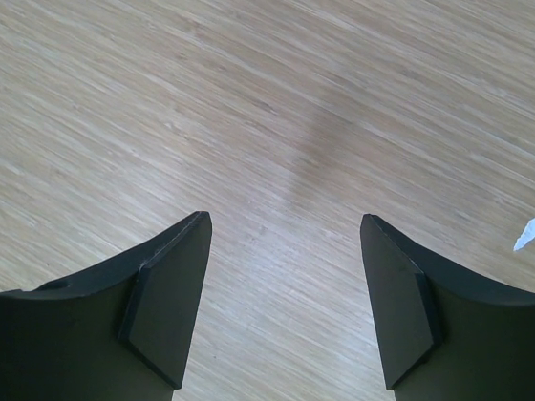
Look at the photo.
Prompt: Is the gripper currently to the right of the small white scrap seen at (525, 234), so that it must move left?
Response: No

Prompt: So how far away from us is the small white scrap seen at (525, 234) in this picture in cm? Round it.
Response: 28 cm

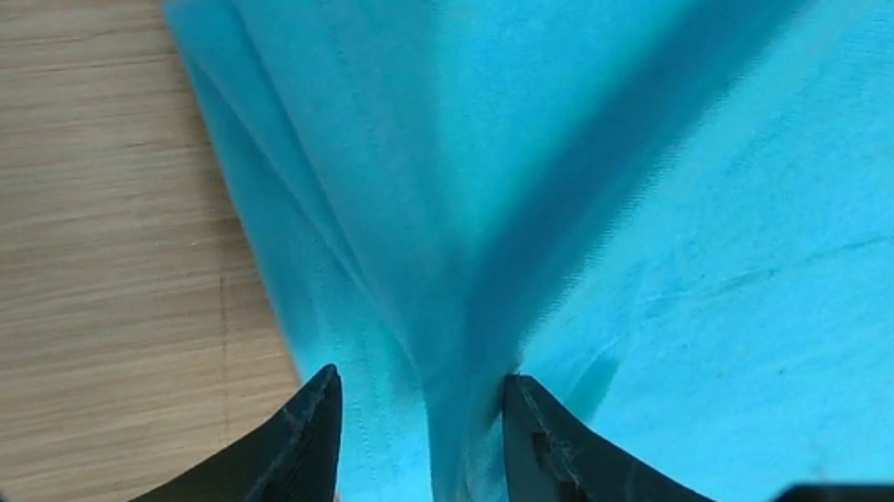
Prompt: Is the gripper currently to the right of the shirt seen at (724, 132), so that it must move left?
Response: No

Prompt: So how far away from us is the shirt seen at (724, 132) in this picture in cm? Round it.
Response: 15 cm

